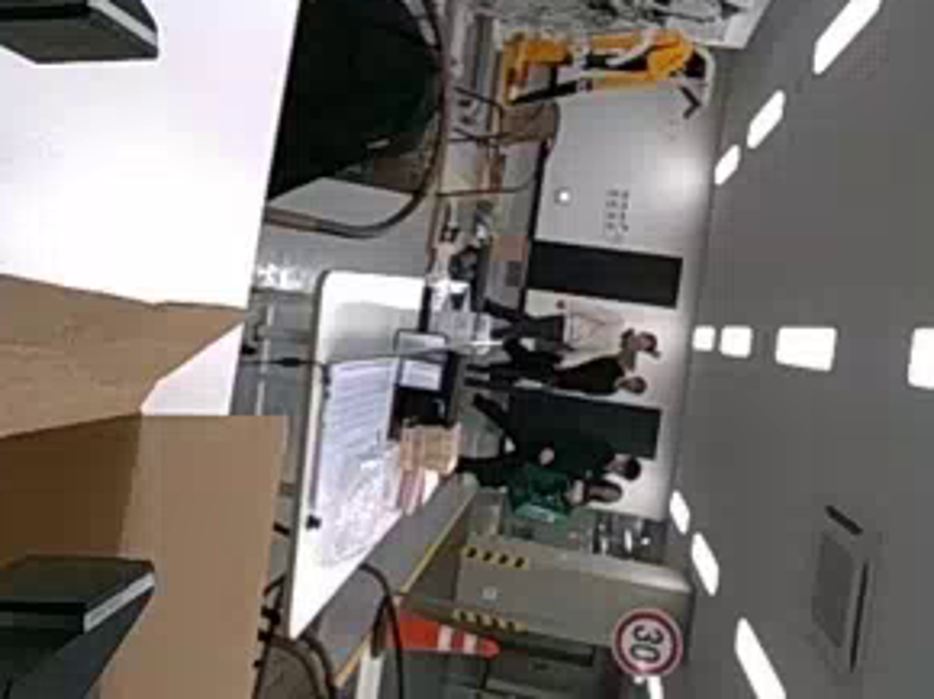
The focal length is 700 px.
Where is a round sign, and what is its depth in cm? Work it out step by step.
Pixel: (648, 639)
Opposite edges: (613, 642), (681, 642)
Size in the image = 681 - 613 = 68 px
True size ≈ 44.5 cm
Depth = focal length · true size / size in the image = 700 · 44.5 / 68 = 458.1 cm
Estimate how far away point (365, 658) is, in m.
4.716
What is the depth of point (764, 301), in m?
6.566
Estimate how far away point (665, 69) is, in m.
5.884
